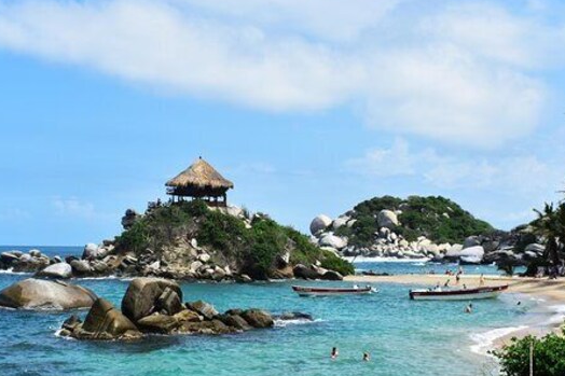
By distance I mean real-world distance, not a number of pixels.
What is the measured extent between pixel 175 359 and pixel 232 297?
30036mm

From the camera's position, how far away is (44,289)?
4727cm

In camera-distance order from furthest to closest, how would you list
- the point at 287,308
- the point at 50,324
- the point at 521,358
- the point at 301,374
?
the point at 287,308, the point at 50,324, the point at 301,374, the point at 521,358

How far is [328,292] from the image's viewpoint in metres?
65.1

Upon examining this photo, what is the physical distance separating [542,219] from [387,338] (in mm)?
50374

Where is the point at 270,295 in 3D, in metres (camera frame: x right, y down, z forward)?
(-1.13, 9.56, 63.41)

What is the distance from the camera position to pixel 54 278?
252ft

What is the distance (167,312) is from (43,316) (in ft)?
33.8

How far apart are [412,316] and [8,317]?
26.4 meters

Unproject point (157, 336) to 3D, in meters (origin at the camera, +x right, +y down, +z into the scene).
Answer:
(-6.34, 7.59, 36.03)

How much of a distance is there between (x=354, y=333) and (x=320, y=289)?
960 inches

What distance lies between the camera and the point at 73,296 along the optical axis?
1899 inches

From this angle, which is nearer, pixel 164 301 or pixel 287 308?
pixel 164 301

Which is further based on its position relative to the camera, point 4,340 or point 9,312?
point 9,312

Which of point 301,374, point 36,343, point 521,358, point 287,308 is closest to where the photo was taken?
point 521,358

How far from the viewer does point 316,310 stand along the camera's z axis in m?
52.0

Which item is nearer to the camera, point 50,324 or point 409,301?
point 50,324

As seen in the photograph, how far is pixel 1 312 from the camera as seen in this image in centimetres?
4474

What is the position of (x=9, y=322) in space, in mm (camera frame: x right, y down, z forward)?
(-15923, 7866, 40611)

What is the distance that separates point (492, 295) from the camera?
206 feet

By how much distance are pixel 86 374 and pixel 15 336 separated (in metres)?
11.1

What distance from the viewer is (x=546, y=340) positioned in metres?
13.8

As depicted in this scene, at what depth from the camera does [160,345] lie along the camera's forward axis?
110ft
